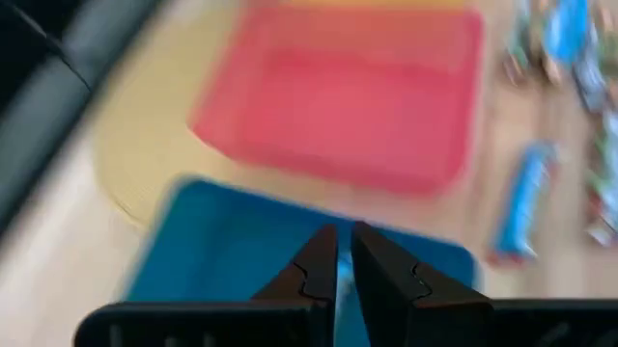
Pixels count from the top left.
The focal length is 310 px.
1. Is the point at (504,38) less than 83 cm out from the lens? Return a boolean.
true
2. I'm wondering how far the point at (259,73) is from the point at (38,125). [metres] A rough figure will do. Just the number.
0.31
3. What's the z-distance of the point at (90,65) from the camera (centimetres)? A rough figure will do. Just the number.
45
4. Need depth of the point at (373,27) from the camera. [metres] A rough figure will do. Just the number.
0.34
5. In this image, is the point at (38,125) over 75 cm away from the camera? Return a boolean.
false
